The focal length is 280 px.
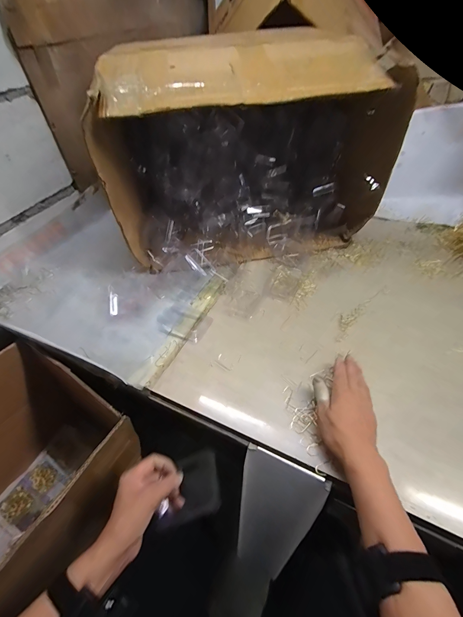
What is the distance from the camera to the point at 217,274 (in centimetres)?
66.8

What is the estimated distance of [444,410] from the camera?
16.59 inches

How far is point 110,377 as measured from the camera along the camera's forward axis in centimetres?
50.3

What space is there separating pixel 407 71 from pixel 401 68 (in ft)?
0.041

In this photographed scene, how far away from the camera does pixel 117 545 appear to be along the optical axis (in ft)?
1.075

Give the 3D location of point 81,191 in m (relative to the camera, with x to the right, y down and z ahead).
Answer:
(-0.430, -0.336, 0.795)

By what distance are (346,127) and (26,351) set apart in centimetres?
91.0

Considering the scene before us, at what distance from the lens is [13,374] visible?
60.3 cm

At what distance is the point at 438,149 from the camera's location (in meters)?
0.783

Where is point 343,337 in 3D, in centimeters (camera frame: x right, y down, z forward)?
(21.1, 5.5, 52.4)

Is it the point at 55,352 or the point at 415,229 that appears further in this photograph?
the point at 415,229

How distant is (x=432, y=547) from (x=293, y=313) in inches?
25.52

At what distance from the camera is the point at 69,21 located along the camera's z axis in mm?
636

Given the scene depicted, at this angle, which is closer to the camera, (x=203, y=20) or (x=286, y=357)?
(x=286, y=357)

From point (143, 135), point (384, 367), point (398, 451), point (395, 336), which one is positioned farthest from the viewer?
point (143, 135)

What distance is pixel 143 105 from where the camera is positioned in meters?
0.478

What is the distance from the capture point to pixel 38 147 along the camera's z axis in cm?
67.3

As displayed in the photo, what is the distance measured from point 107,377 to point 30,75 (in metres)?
0.686

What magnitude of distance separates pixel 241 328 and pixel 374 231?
494 mm

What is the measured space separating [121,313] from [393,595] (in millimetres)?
567

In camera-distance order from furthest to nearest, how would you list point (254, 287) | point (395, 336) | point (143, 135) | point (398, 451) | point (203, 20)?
point (203, 20) > point (143, 135) > point (254, 287) > point (395, 336) > point (398, 451)

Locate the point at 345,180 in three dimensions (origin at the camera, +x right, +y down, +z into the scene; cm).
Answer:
(27.2, -30.8, 66.7)

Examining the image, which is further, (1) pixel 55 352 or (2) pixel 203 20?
(2) pixel 203 20
